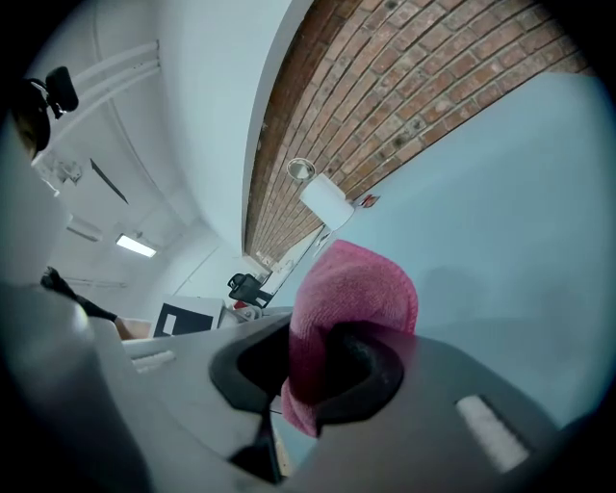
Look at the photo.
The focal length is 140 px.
In the comparison between the spot at (366, 170) and the spot at (184, 262), the closer to the camera is the spot at (366, 170).
Measured in 3D, the distance from the spot at (184, 262) to the pink cloth seen at (356, 288) is 15.9 feet.
From the lens, the pink cloth seen at (356, 288) is about 0.3 feet away.
Of the spot at (406, 208) and the spot at (180, 255), nearest the camera position is the spot at (406, 208).
Checking the spot at (309, 251) against the spot at (223, 285), the farther from the camera turns out to be the spot at (223, 285).
Looking through the camera, the spot at (214, 240) is about 11.9 feet away.
